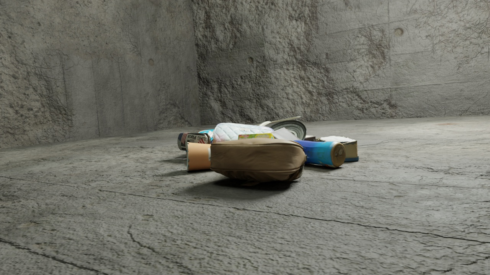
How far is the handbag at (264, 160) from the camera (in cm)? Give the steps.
Edges: (210, 160), (305, 160)
Physical size ≈ 20.5 cm
Apparent size = 305 - 210 = 95 px
Focal length ≈ 350 px
Depth = focal length * physical size / apparent size = 350 * 20.5 / 95 = 75.5 cm
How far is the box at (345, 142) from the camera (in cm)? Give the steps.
Edges: (320, 141), (357, 141)
Physical size ≈ 10.6 cm
Apparent size = 357 - 320 = 37 px
Depth = focal length * physical size / apparent size = 350 * 10.6 / 37 = 100.3 cm
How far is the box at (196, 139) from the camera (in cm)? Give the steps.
Edges: (177, 141), (211, 141)
Physical size ≈ 11.2 cm
Apparent size = 211 - 177 = 34 px
Depth = focal length * physical size / apparent size = 350 * 11.2 / 34 = 115.3 cm
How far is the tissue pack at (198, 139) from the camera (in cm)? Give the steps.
Edges: (182, 142), (212, 138)
Physical size ≈ 11.3 cm
Apparent size = sqrt((212 - 182)^2 + (142 - 138)^2) = 30 px
Depth = focal length * physical size / apparent size = 350 * 11.3 / 30 = 131.8 cm
